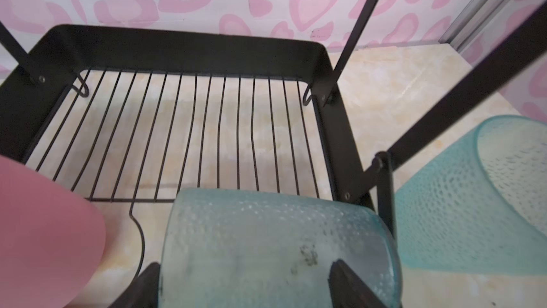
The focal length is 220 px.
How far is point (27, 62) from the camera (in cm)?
18.5
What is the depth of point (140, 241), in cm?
18.5
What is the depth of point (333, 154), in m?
0.195
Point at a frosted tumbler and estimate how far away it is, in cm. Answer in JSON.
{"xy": [477, 203], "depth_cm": 11.2}
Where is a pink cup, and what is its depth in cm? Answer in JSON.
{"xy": [21, 233], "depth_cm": 9.8}
